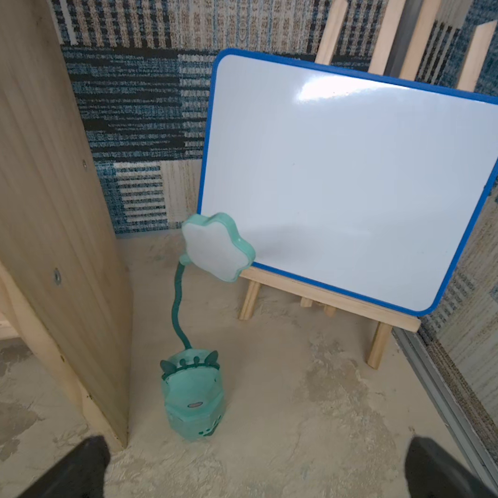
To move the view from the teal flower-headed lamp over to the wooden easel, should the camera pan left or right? right
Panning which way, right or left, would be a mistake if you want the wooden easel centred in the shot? left
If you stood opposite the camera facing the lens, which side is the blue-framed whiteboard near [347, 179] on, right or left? left
